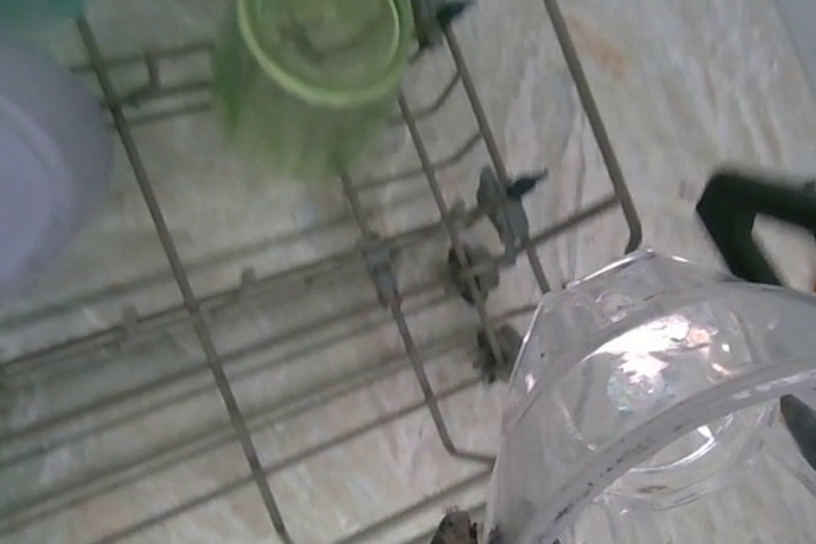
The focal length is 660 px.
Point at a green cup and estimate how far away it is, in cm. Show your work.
Location: (311, 49)
Opposite edges: (229, 20), (397, 87)
Size in the image = sqrt((397 - 229)^2 + (87 - 20)^2) = 181 px
True size: about 6.3 cm
Depth = focal length * true size / size in the image = 660 * 6.3 / 181 = 23.0 cm
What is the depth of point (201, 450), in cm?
32.1
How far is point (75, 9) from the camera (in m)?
0.279
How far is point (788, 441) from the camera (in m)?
0.153
